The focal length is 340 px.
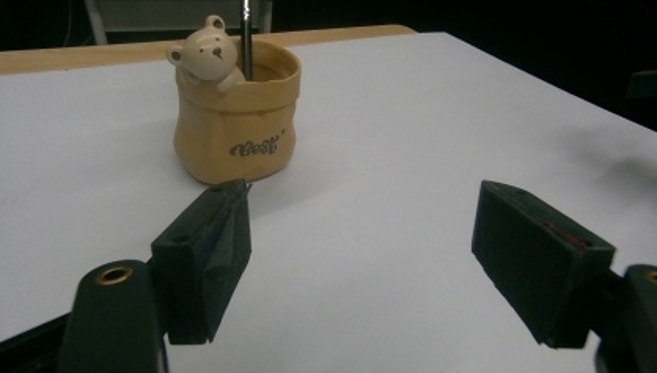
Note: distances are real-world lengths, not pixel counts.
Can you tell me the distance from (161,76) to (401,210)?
267mm

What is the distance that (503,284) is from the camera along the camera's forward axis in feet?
0.282

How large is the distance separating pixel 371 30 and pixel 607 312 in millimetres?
653

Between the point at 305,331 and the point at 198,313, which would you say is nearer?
the point at 198,313

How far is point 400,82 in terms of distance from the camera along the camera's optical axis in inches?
16.96

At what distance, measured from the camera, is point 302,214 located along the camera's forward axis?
0.233 meters

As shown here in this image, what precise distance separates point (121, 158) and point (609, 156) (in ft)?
1.583

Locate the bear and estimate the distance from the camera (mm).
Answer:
(206, 57), 174 mm

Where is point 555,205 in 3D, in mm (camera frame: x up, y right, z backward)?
(-16, 198, -295)

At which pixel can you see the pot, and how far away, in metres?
[234, 115], 0.204 metres

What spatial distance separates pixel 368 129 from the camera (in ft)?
1.088

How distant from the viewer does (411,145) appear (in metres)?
0.325

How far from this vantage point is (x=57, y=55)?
1.208ft

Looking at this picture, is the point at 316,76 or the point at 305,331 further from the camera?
the point at 316,76

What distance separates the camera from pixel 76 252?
18.1cm

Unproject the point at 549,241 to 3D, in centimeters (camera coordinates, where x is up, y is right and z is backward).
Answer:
(-1.2, 4.6, -7.1)

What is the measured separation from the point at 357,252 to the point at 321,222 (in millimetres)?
32

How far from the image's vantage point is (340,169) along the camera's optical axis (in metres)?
0.279
